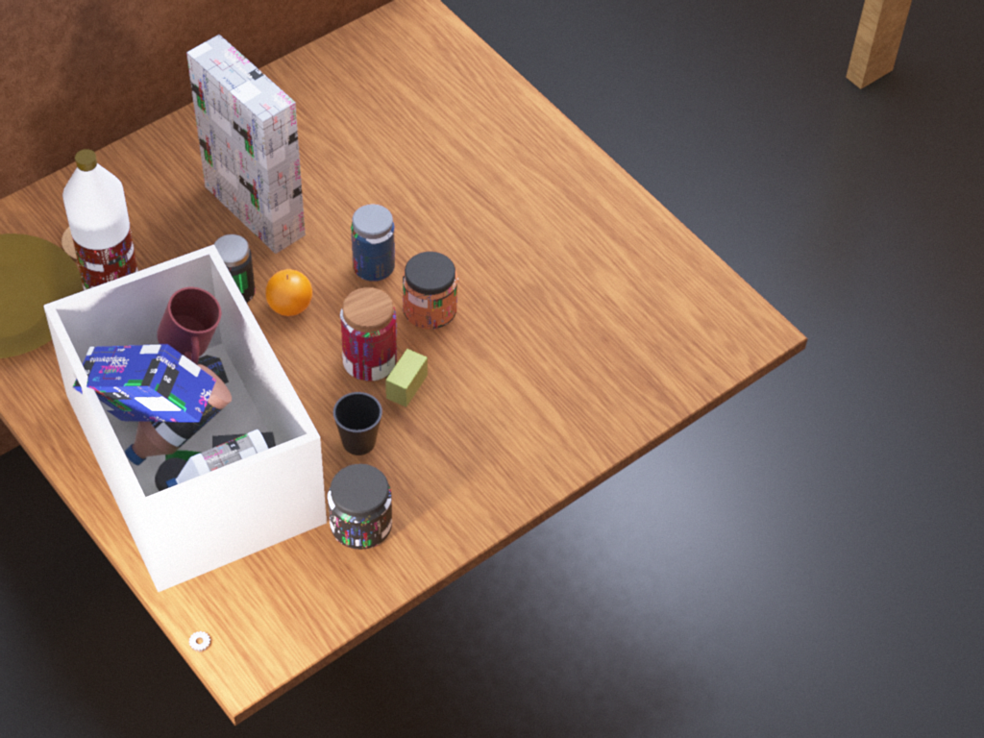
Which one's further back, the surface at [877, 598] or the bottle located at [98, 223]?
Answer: The surface at [877, 598].
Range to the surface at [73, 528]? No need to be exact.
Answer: 3.5m.
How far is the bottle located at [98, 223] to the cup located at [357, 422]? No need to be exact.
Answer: 0.5m.
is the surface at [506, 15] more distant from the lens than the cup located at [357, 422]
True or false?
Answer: True.
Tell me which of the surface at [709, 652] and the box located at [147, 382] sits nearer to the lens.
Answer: The box located at [147, 382].
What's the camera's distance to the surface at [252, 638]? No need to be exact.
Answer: 2.7m.
